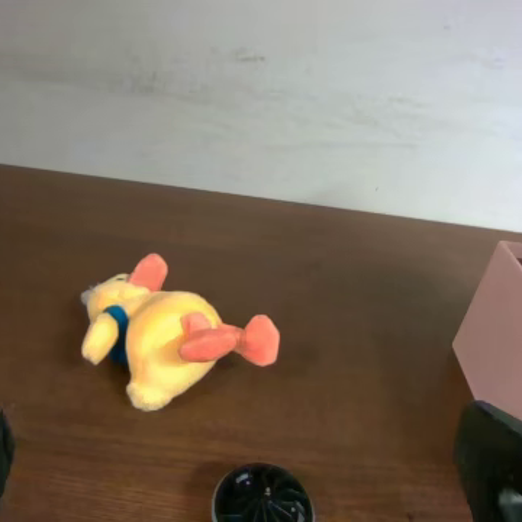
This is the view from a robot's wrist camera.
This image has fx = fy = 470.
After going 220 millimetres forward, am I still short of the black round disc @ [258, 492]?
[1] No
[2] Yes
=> 1
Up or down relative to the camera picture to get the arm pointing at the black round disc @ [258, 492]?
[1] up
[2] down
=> 2
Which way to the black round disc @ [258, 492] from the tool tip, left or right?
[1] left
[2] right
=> 2
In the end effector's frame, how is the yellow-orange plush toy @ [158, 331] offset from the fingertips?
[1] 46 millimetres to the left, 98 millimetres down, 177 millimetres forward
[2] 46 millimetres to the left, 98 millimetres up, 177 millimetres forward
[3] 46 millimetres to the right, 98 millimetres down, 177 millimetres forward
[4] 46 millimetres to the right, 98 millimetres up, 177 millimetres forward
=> 1
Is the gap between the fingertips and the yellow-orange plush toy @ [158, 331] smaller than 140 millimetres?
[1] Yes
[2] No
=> 2
